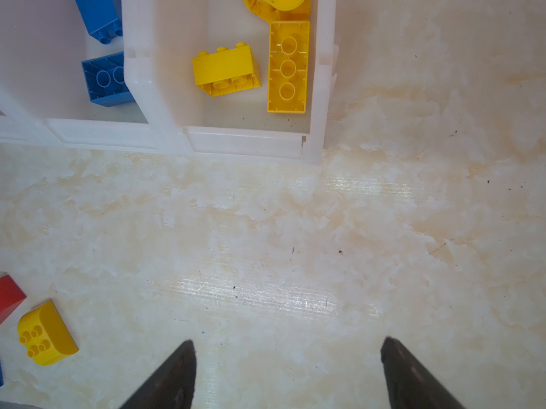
- What's the real length of the yellow lego at <44, 335>, longest dimension?
a) 0.058 meters b) 0.027 meters
- a
- For this photo, is the blue brick at <103, 70> or the yellow lego at <44, 335> closer to the camera?
a) the blue brick b) the yellow lego
- a
- Distance between the yellow lego at <44, 335> and the blue brick at <103, 70> please
a) 0.093 meters b) 0.131 meters c) 0.186 meters d) 0.263 meters
- d
